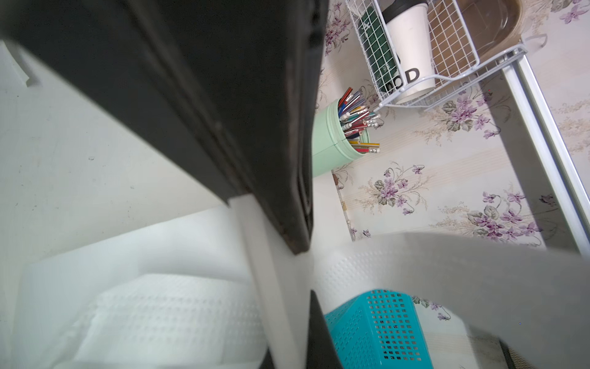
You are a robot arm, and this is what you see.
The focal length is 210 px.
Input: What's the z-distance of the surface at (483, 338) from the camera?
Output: about 44 centimetres
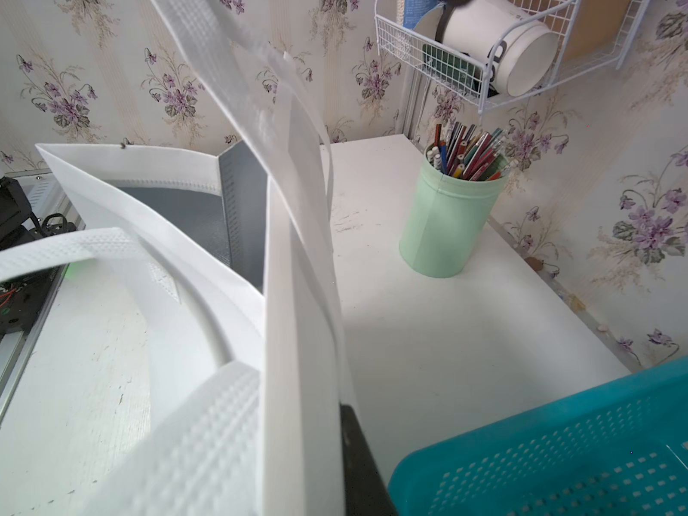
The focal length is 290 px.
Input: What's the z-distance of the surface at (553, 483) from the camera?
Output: about 29 centimetres
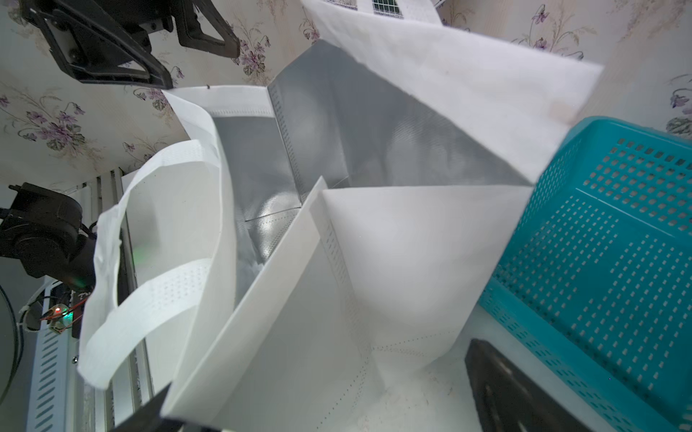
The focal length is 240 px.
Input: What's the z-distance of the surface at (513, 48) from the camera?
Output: about 6 centimetres
